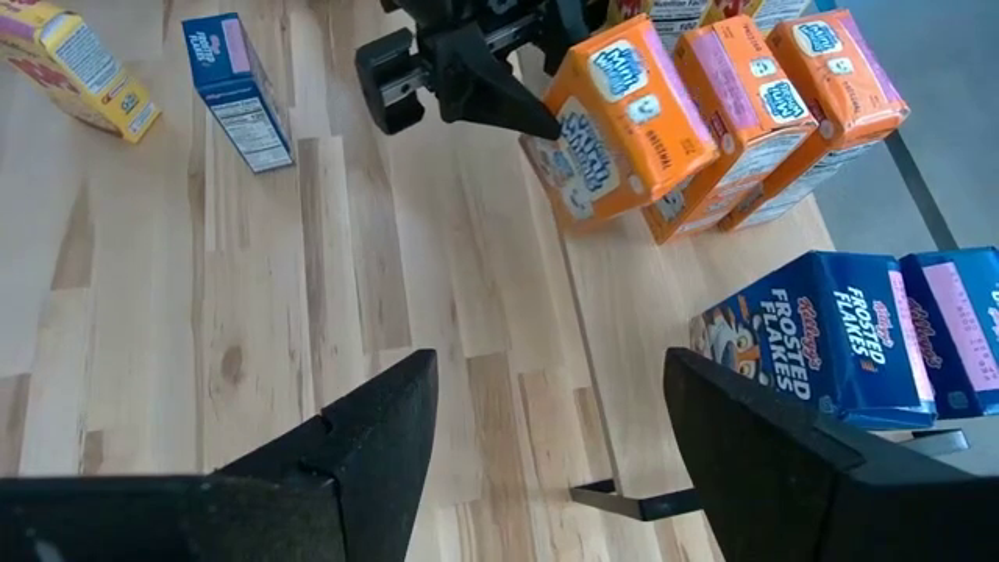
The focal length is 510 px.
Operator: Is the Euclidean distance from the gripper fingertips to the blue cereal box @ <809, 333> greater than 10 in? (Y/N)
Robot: N.
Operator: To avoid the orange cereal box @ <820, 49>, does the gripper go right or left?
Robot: Left.
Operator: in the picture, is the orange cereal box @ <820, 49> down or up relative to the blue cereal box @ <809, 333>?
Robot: Up.
